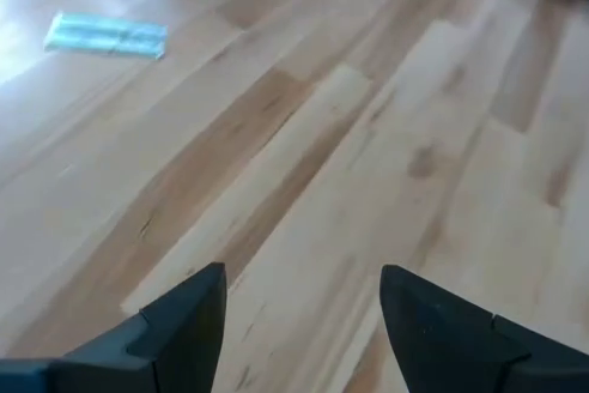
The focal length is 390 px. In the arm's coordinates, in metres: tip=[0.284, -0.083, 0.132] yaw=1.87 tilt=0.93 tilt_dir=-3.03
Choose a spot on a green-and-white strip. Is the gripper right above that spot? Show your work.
Green-and-white strip: pixel (79, 31)
Going straight down, the gripper lands at: (238, 369)
Gap right in the picture ≈ -0.145 m
Gap up in the picture ≈ 0.251 m
Picture right, in the arm's axes = (cos(yaw), sin(yaw)) = (cos(1.87), sin(1.87)) = (-0.295, 0.956)
Picture up, in the arm's axes = (-sin(yaw), cos(yaw)) = (-0.956, -0.295)
Move = gap right × picture right + gap up × picture up = -0.145 × (-0.295, 0.956) + 0.251 × (-0.956, -0.295) = (-0.197, -0.213) m
Target = tip + move = (0.284, -0.083) + (-0.197, -0.213) = (0.087, -0.296) m
Distance to move = √((-0.197)² + (-0.213)²) = 0.290 m
Lined up (within 0.02 m)? 0.290 ≥ 0.02, so no
